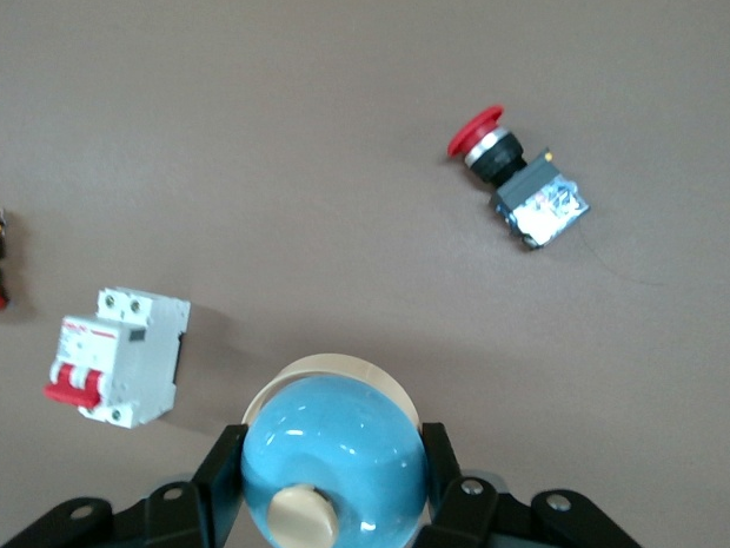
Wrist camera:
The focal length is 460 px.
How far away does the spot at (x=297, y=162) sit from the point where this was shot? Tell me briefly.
11.6 inches or so.

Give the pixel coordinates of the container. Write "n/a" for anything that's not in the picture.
n/a

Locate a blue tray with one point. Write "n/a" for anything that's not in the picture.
n/a

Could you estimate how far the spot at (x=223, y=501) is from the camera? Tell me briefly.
Close to 5.0 inches.

